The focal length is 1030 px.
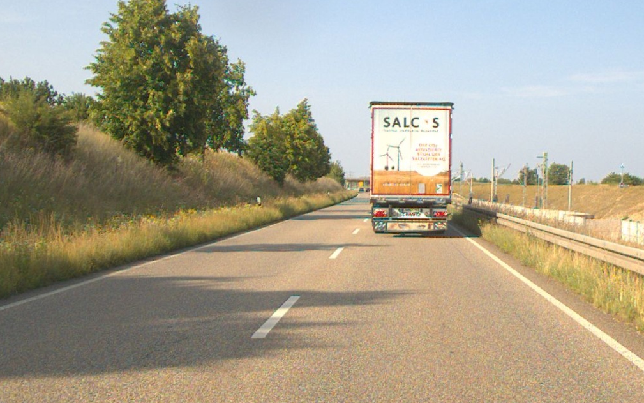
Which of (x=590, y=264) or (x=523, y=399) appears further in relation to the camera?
(x=590, y=264)

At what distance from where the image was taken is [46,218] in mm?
27918

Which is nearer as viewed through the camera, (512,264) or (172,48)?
(512,264)

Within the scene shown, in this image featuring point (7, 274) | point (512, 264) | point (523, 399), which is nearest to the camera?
point (523, 399)

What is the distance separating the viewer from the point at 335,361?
30.7 feet

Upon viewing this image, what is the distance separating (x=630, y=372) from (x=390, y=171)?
74.4ft

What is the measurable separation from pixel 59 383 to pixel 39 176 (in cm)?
2355

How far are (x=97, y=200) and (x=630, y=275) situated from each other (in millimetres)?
23492

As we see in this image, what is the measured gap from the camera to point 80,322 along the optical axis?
40.7ft

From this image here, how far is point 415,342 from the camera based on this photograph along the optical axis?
10.5 metres

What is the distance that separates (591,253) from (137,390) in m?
10.4

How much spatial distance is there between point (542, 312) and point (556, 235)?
852 cm

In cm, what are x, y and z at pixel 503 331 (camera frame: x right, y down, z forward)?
(199, 136, 1119)

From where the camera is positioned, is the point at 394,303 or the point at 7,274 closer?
the point at 394,303

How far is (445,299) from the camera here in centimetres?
1450

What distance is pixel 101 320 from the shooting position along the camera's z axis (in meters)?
12.4

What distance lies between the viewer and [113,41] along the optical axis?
48.8 metres

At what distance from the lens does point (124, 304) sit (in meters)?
14.3

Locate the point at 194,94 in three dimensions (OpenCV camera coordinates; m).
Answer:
(-5.78, -4.65, 47.79)

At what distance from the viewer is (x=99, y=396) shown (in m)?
7.79

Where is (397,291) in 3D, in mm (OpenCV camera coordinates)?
(1133, 1292, 15535)

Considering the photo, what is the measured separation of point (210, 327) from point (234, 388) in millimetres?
3703

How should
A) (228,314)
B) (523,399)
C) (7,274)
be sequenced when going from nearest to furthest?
(523,399) → (228,314) → (7,274)
